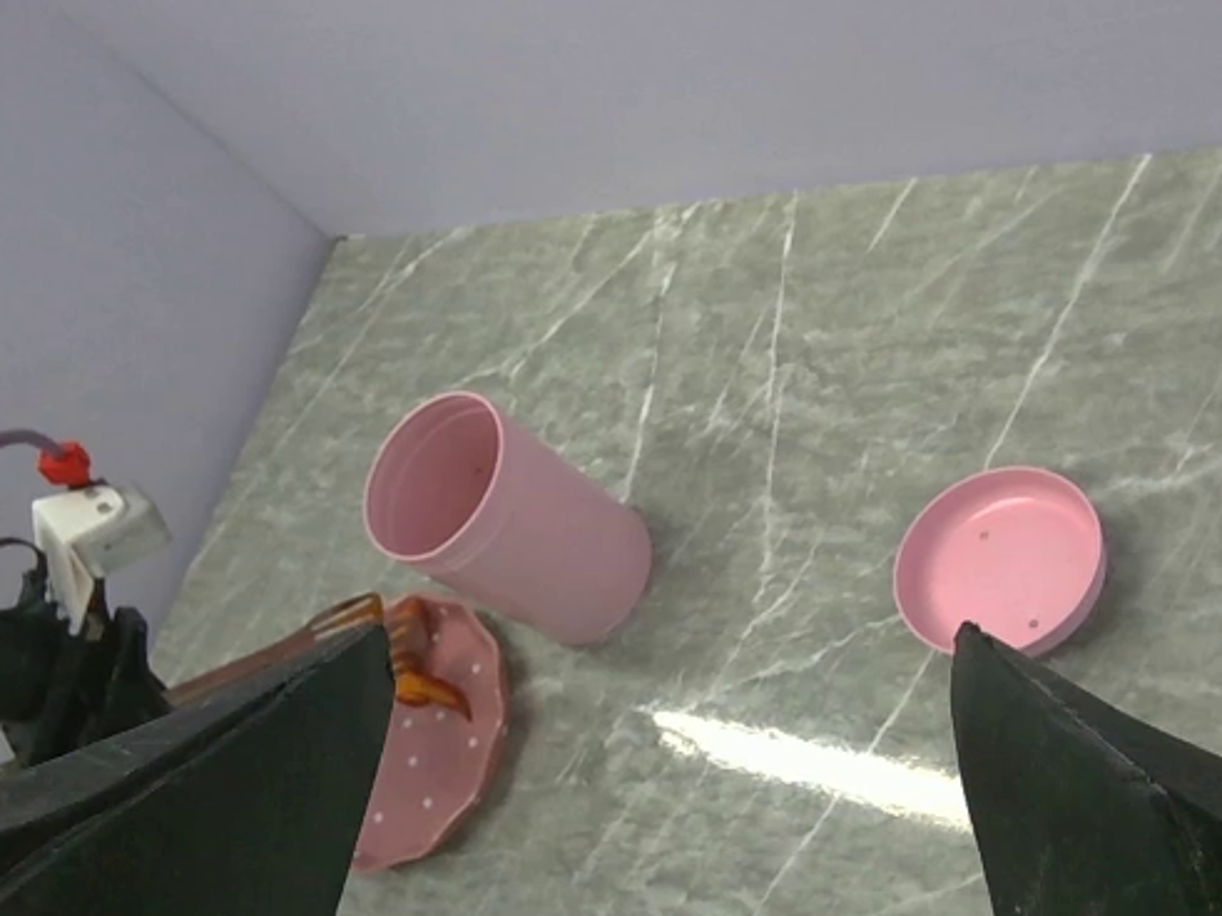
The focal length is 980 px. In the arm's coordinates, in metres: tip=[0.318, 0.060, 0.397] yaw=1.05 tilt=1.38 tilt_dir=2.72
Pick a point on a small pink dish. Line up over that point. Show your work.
Small pink dish: at (999, 556)
Where the gripper would land: (1090, 904)
Error right in the picture ≈ -0.016 m
Error up in the picture ≈ 0.179 m
Picture right, in the arm's axes = (cos(yaw), sin(yaw)) = (cos(1.05), sin(1.05)) = (0.498, 0.867)
Picture up, in the arm's axes = (-sin(yaw), cos(yaw)) = (-0.867, 0.498)
Move = error right × picture right + error up × picture up = -0.016 × (0.498, 0.867) + 0.179 × (-0.867, 0.498) = (-0.163, 0.075) m
Target = tip + move = (0.318, 0.060) + (-0.163, 0.075) = (0.155, 0.135) m
Distance to move = √((-0.163)² + 0.075²) = 0.179 m
Lined up already (within 0.02 m)? 0.179 ≥ 0.02, so no
